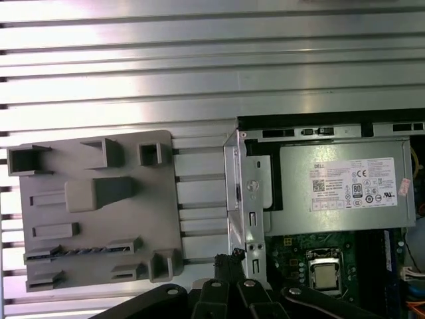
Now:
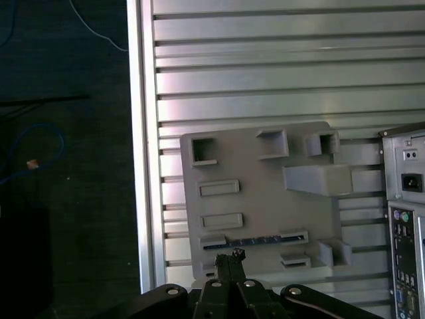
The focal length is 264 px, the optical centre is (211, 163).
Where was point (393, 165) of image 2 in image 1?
[233, 175]
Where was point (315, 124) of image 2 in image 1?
[153, 133]
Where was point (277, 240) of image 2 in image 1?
[103, 251]
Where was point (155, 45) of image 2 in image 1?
out of view
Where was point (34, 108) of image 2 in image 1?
out of view
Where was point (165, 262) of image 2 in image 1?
[3, 271]
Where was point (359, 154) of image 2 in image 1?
[202, 163]
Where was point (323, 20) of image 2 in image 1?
[167, 27]
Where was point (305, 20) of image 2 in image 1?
[149, 28]
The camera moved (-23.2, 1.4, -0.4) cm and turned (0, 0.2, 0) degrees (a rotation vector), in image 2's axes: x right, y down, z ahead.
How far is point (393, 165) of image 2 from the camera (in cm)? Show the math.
Same point in image 1: (233, 175)
Lens distortion: small
With the camera's turn undone = (233, 175) rotated by (0, -0.2, 0) degrees = (232, 175)
Shift in x = 232 - 393 = -161 px
Pixels from centre = 232 - 211 = 21 px
Depth = (focal length · move right - pixels from centre · move ahead) / shift = (264 · (-23.2) - 21 · (-0.4)) / (-161) = (-6124.8 - (-8.4)) / (-161) = -6116.4 / (-161) = 38.0 cm
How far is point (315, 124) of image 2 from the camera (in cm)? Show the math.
Same point in image 1: (153, 133)
Lens distortion: small
With the camera's turn undone = (153, 133) rotated by (0, -0.2, 0) degrees = (152, 133)
Shift in x = 152 - 315 = -163 px
Pixels from centre = 152 - 211 = -59 px
Depth = (focal length · move right - pixels from centre · move ahead) / shift = (264 · (-23.2) - (-59) · (-0.4)) / (-163) = (-6124.8 - 23.6) / (-163) = -6148.4 / (-163) = 37.7 cm
